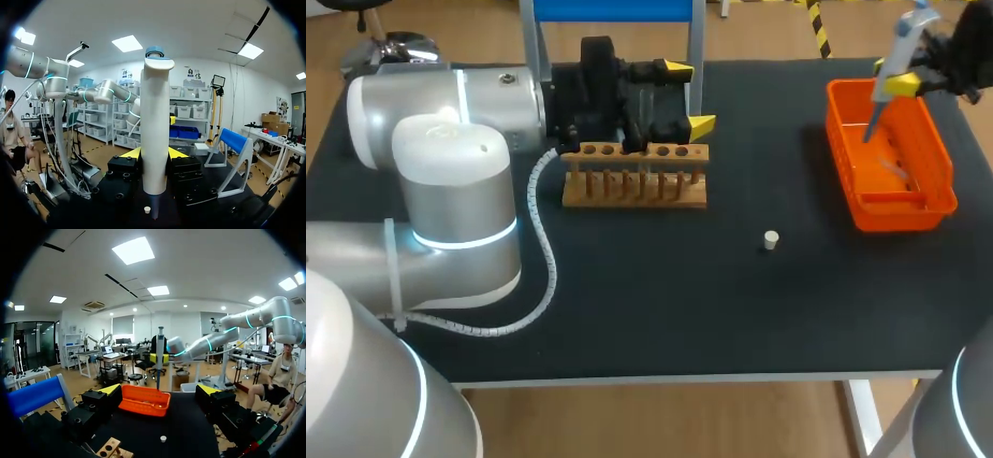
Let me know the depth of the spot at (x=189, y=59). 8.1 ft
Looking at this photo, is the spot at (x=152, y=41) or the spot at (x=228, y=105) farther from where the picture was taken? the spot at (x=228, y=105)
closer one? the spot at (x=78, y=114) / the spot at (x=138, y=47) the spot at (x=78, y=114)
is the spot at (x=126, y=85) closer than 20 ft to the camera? yes
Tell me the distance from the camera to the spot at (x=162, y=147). 0.3 ft
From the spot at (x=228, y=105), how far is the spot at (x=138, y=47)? 9.1 ft
